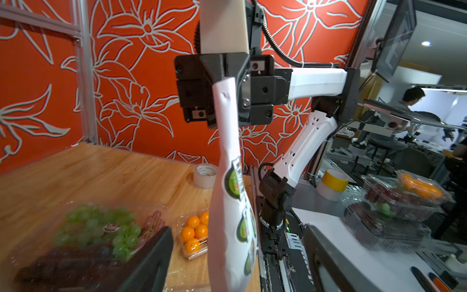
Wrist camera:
- Suppose two grippers wait at opposite side edges of the image. Which one, left or right, has the longer reach to the grape box near [96, 232]?
- right
- Which side edge, right or left, could the grape box near [96, 232] reach with the shorter sideways trip?
- left
